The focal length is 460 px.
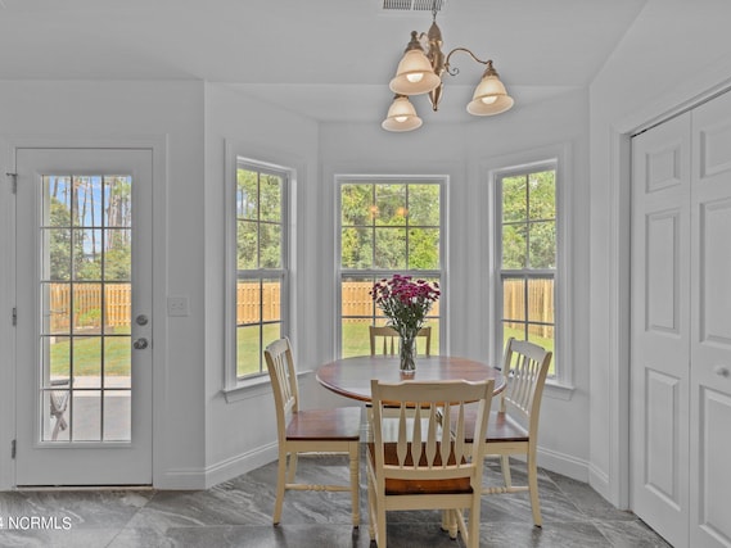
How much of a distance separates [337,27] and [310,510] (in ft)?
8.94

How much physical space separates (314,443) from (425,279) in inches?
67.2

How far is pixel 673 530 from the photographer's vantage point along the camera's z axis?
2251mm

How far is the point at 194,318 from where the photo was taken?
9.56 feet

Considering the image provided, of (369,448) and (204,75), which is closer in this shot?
(369,448)

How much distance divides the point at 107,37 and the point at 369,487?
2799mm

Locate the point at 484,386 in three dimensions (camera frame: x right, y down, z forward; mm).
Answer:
(456, 431, 1762)

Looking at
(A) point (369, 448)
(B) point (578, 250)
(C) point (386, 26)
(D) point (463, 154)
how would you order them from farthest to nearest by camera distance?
(D) point (463, 154) > (B) point (578, 250) > (C) point (386, 26) > (A) point (369, 448)

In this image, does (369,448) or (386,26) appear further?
(386,26)

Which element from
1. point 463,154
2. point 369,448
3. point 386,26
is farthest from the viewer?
point 463,154

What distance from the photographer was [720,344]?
1959mm

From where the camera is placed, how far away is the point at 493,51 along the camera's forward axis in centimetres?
274

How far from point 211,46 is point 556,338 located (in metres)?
2.89

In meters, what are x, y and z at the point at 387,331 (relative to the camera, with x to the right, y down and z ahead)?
(0.16, 0.42, 3.36)

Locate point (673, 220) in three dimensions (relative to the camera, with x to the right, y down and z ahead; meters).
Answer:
(1.52, -0.27, 2.27)

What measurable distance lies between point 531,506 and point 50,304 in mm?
3121

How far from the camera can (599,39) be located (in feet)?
8.59

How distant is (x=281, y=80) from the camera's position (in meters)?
2.97

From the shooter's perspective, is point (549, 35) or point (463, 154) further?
point (463, 154)

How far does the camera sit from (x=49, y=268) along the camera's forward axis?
2.91 metres

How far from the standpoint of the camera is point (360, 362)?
2.87 metres

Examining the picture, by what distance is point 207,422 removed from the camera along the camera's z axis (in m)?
2.92

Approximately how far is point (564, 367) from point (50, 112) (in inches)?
146
